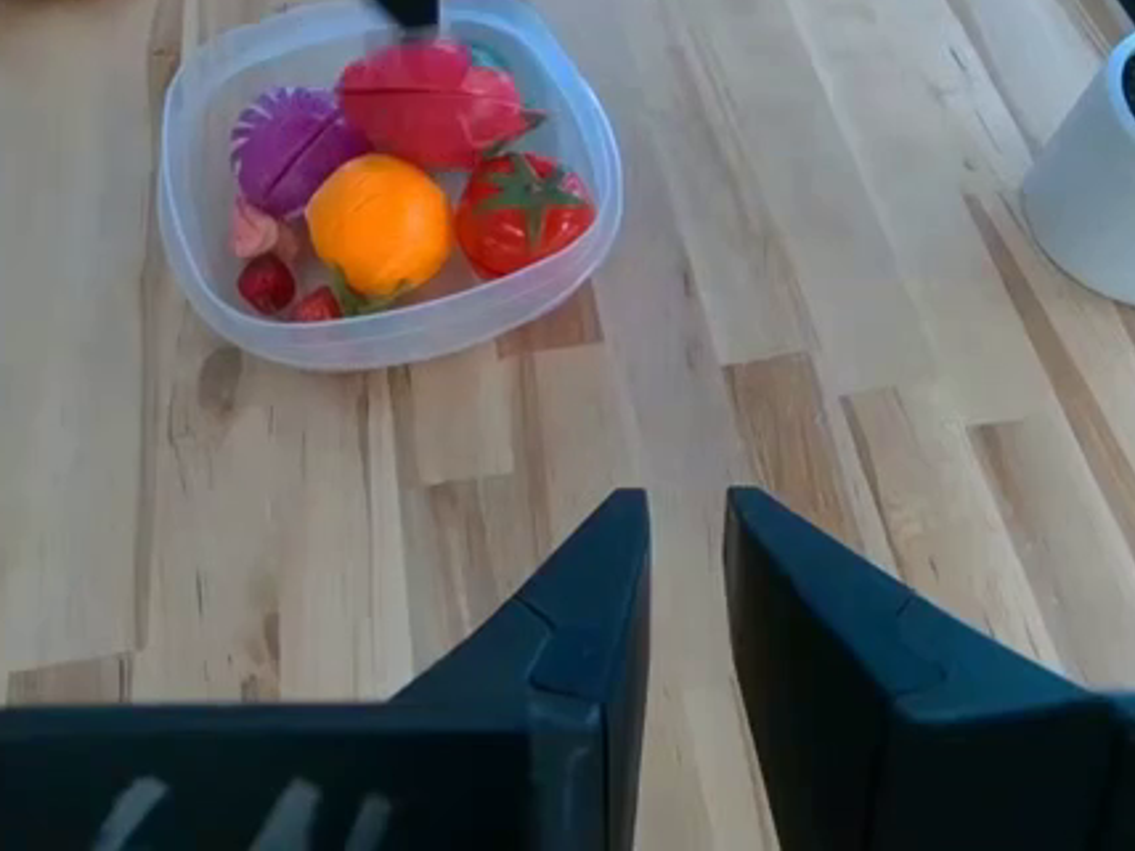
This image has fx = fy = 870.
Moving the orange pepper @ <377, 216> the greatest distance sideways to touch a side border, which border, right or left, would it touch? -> Right.
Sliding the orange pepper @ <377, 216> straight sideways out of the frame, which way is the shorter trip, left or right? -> Left.
